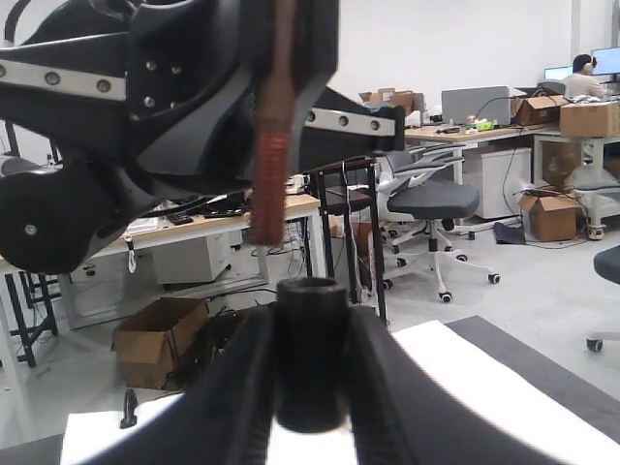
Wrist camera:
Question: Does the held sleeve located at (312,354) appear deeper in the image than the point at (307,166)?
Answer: No

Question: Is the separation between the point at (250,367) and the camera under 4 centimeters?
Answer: No

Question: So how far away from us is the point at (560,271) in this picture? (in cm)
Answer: 273.5

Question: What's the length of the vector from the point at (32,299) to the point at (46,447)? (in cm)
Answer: 250.7

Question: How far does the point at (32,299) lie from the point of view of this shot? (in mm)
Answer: 2783

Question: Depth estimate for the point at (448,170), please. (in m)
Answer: 3.449

